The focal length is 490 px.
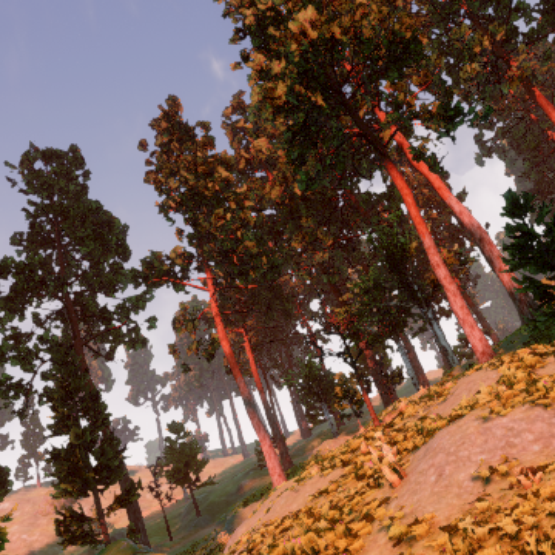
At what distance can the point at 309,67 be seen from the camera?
2172cm

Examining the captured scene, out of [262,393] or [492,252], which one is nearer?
[492,252]

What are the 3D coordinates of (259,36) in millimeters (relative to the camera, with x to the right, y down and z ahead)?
(-847, -12442, 25815)

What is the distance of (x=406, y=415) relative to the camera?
1592cm

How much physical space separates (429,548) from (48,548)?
70.2 meters

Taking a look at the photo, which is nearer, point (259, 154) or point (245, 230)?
point (245, 230)

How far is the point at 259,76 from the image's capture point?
82.4 feet

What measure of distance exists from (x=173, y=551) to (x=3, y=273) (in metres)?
23.8

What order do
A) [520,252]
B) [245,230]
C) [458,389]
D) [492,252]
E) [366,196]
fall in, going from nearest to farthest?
[458,389]
[520,252]
[492,252]
[245,230]
[366,196]

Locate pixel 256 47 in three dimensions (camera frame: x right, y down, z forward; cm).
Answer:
(-98, -1153, 2505)

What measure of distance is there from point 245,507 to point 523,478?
26.9 m

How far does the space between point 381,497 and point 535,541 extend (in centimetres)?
413

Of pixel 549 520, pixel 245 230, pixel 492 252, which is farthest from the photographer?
pixel 245 230

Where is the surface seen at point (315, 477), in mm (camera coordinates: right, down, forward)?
(1239, 6367, 15538)

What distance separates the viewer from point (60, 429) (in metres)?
30.8

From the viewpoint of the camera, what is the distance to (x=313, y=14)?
1860 centimetres

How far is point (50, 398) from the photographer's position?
101 feet

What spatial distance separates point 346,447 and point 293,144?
13.4 meters

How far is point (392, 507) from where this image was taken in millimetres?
8826

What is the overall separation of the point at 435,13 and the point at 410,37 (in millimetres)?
31164

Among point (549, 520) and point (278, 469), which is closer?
point (549, 520)

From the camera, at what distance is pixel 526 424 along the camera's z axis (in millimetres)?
8335

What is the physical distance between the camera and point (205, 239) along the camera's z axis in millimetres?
40105
